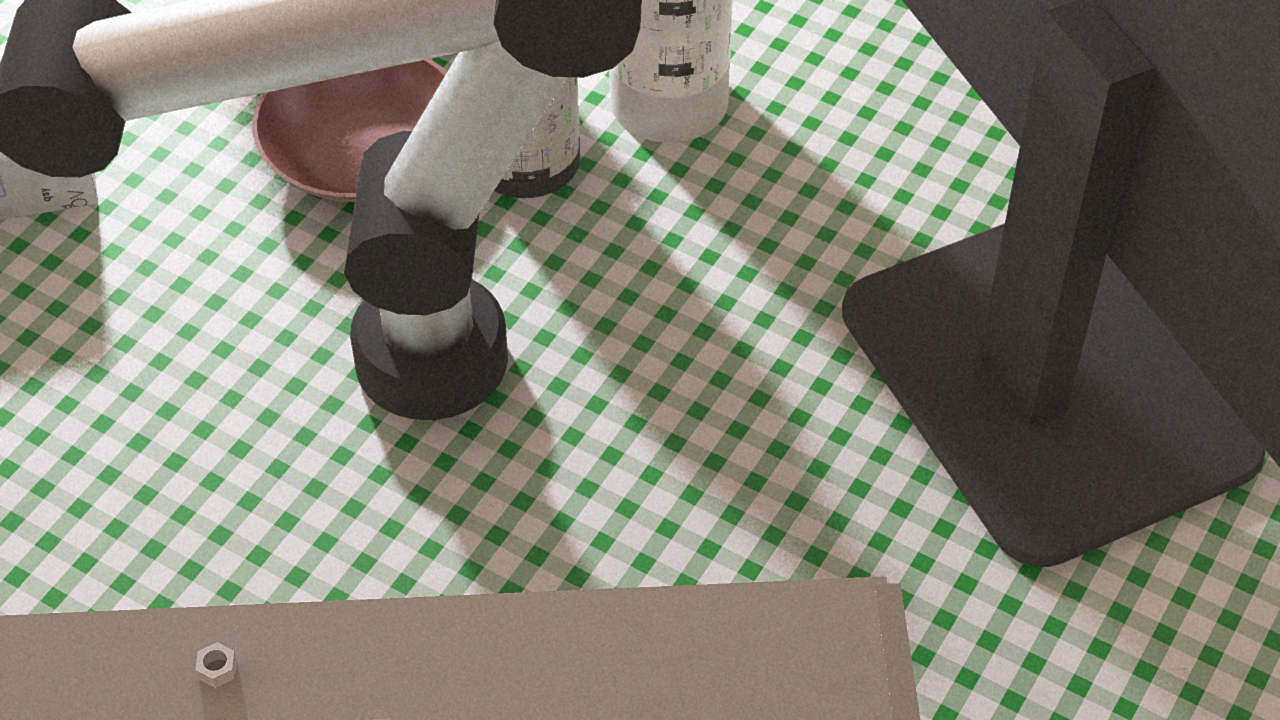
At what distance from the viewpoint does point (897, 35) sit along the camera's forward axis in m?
1.449

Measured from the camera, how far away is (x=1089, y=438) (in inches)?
48.67

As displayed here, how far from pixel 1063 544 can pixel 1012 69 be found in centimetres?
25.7

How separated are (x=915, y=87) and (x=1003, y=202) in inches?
4.33

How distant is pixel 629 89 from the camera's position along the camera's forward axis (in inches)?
53.79

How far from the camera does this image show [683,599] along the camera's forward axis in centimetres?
79.6

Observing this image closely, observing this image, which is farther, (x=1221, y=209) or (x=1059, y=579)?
(x=1059, y=579)

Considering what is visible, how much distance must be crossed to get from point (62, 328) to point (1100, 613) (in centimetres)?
61.9

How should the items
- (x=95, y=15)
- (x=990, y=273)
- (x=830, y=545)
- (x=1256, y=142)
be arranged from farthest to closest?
(x=990, y=273) → (x=830, y=545) → (x=95, y=15) → (x=1256, y=142)

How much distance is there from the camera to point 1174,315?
110.2cm

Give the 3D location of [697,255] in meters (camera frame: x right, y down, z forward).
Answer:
(0.035, -0.063, 1.332)

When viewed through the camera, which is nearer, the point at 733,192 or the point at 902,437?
the point at 902,437

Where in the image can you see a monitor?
(1092, 182)

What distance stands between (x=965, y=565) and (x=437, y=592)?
0.286 metres

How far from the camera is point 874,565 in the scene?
119.6cm

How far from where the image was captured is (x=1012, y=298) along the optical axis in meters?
1.204

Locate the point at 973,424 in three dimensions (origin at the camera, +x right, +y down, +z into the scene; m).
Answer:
(0.188, 0.036, 1.242)

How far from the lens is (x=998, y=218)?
135.1cm
